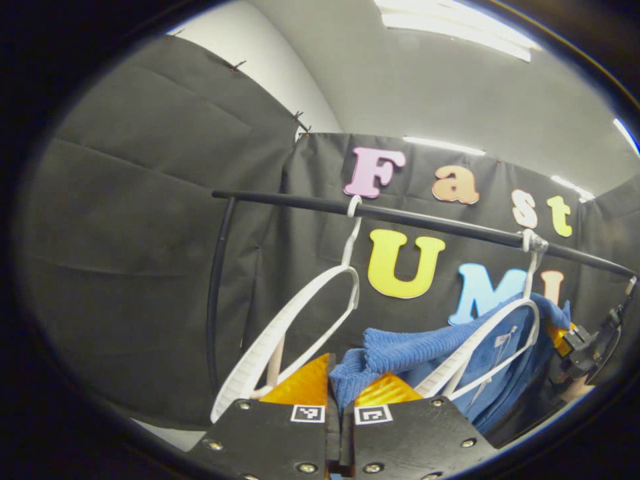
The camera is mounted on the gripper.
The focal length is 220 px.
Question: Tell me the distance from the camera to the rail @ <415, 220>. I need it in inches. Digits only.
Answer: 9.1

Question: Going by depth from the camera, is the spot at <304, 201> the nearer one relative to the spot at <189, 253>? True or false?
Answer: true

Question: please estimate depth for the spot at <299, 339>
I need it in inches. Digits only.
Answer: 35.4

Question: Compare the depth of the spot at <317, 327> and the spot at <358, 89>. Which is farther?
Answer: spot at <358, 89>

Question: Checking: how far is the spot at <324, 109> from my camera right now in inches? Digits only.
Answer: 74.7

